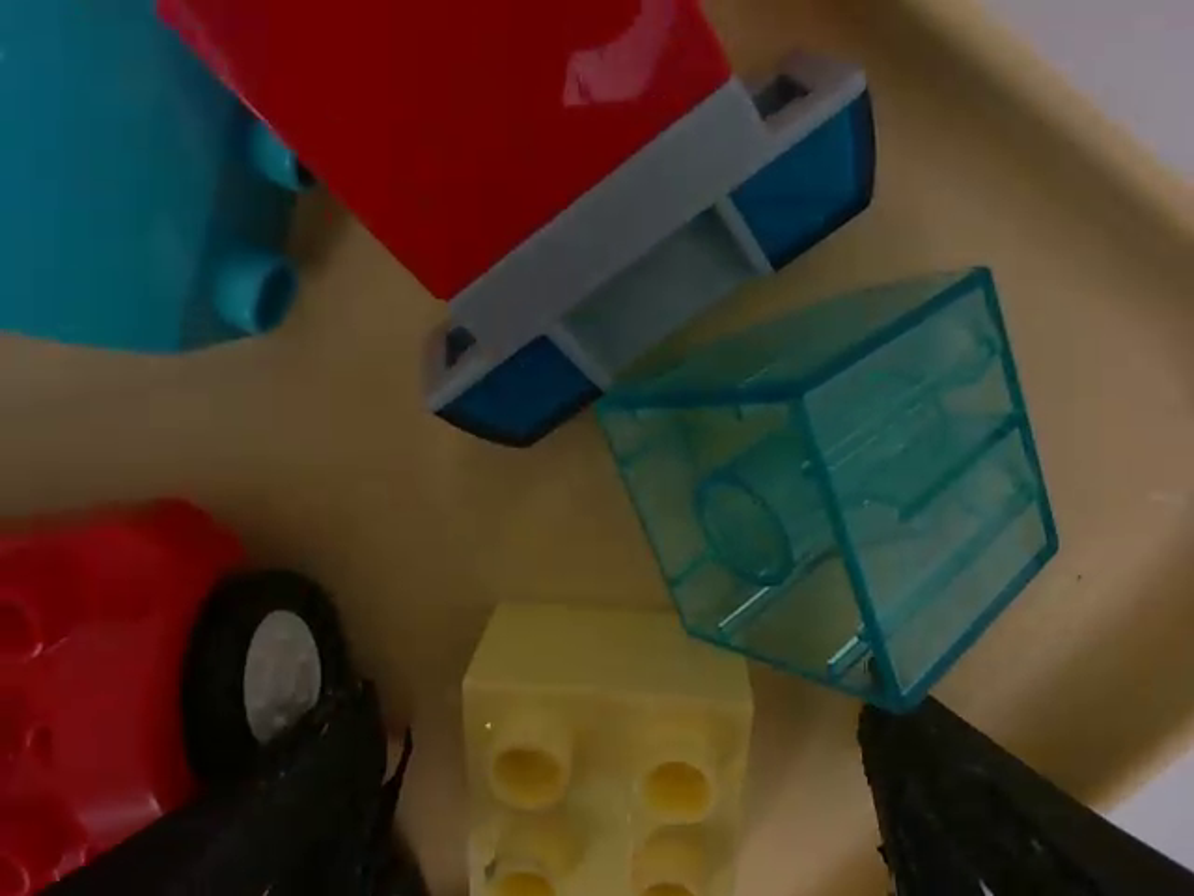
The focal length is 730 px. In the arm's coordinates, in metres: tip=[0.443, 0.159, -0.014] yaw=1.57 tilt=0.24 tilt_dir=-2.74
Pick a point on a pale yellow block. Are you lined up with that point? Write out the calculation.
Pale yellow block: pixel (607, 723)
Going straight down, the gripper lands at: (616, 719)
Error right in the image ≈ 0.000 m
Error up in the image ≈ 0.009 m
Image right, in the arm's axes = (cos(yaw), sin(yaw)) = (cos(1.57), sin(1.57)) = (0.001, 1.000)
Image up, in the arm's axes = (-sin(yaw), cos(yaw)) = (-1.000, 0.001)
Move = error right * image right + error up * image up = 0.000 * (0.001, 1.000) + 0.009 * (-1.000, 0.001) = (-0.009, 0.000) m
New position = tip + move = (0.443, 0.159) + (-0.009, 0.000) = (0.434, 0.159) m
Length of the move = sqrt((-0.009)^2 + 0.000^2) = 0.009 m
Lined up (within 0.02 m)? 0.009 < 0.02, so yes
